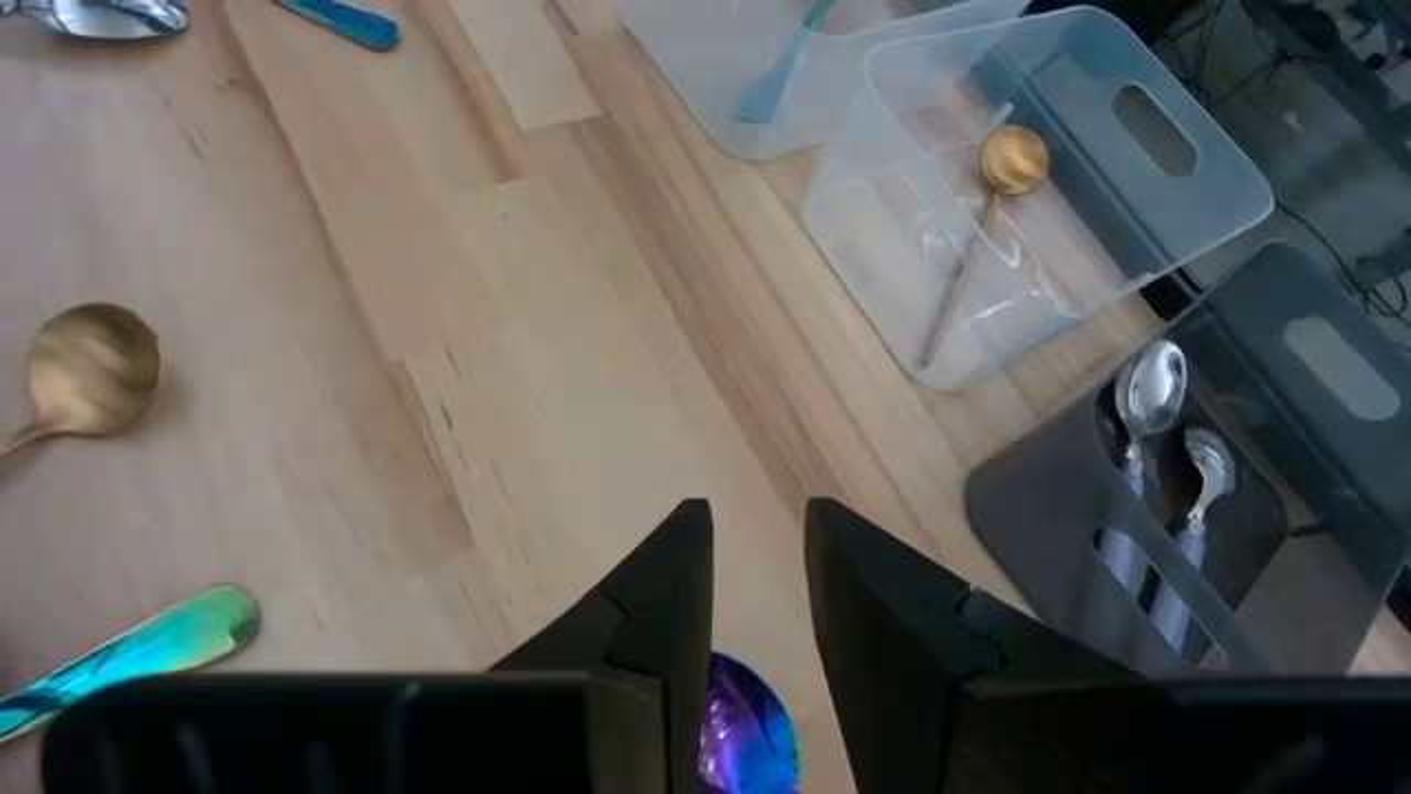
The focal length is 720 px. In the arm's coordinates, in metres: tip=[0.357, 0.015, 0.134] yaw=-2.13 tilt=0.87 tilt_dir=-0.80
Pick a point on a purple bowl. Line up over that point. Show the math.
Purple bowl: pixel (741, 728)
Spot straight below the gripper: (609, 657)
Offset right in the picture ~ 0.036 m
Offset up in the picture ~ -0.022 m
Picture right, in the arm's axes = (cos(yaw), sin(yaw)) = (cos(-2.13), sin(-2.13)) = (-0.531, -0.848)
Picture up, in the arm's axes = (-sin(yaw), cos(yaw)) = (0.848, -0.531)
Move = offset right * picture right + offset up * picture up = 0.036 * (-0.531, -0.848) + (-0.022) * (0.848, -0.531) = (-0.038, -0.019) m
Goal = tip + move = (0.357, 0.015) + (-0.038, -0.019) = (0.319, -0.004) m
Distance to move = sqrt((-0.038)**2 + (-0.019)**2) = 0.042 m
Lined up to begin with (within 0.02 m)? 0.042 >= 0.02, so no
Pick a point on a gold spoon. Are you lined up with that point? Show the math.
Gold spoon: pixel (1013, 162)
Spot straight below the gripper: (609, 657)
Offset right in the picture ~ 0.203 m
Offset up in the picture ~ 0.265 m
Picture right, in the arm's axes = (cos(yaw), sin(yaw)) = (cos(-2.13), sin(-2.13)) = (-0.531, -0.848)
Picture up, in the arm's axes = (-sin(yaw), cos(yaw)) = (0.848, -0.531)
Move = offset right * picture right + offset up * picture up = 0.203 * (-0.531, -0.848) + 0.265 * (0.848, -0.531) = (0.117, -0.313) m
Goal = tip + move = (0.357, 0.015) + (0.117, -0.313) = (0.474, -0.298) m
Distance to move = sqrt(0.117**2 + (-0.313)**2) = 0.334 m
Lined up (within 0.02 m)? 0.334 >= 0.02, so no
